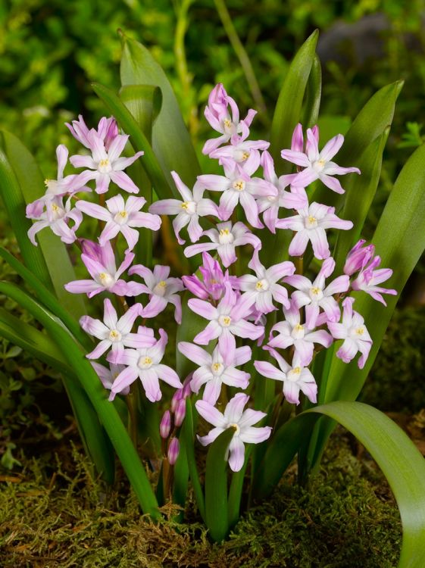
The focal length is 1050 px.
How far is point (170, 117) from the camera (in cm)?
47.8
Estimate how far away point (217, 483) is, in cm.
43.9
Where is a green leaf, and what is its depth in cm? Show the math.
Position in the image: (167, 117)
Edge pixels: (125, 35), (190, 185)
Span in the image = √((190 - 125)² + (185 - 35)²) = 163 px
Actual span ≈ 7.4 cm
Distance = focal length · actual span / span in the image = 1050 · 7.4 / 163 = 47.7 cm
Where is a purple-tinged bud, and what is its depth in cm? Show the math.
Position in the image: (358, 257)
Edge pixels: (345, 273), (368, 244)
Span in the image = √((368 - 345)² + (273 - 244)²) = 37 px
Actual span ≈ 1.5 cm
Distance = focal length · actual span / span in the image = 1050 · 1.5 / 37 = 42.6 cm
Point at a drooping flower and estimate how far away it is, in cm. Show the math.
Position in the image: (121, 218)
Edge pixels: (76, 207), (160, 226)
Span in the image = √((160 - 76)² + (226 - 207)²) = 86 px
Actual span ≈ 3.4 cm
Distance = focal length · actual span / span in the image = 1050 · 3.4 / 86 = 41.5 cm
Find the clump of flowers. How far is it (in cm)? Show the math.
Position in the image: (220, 279)
Edge pixels: (72, 124), (317, 388)
Span in the image = √((317 - 72)² + (388 - 124)²) = 360 px
Actual span ≈ 14.5 cm
Distance = focal length · actual span / span in the image = 1050 · 14.5 / 360 = 42.3 cm
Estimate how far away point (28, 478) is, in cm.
54.0
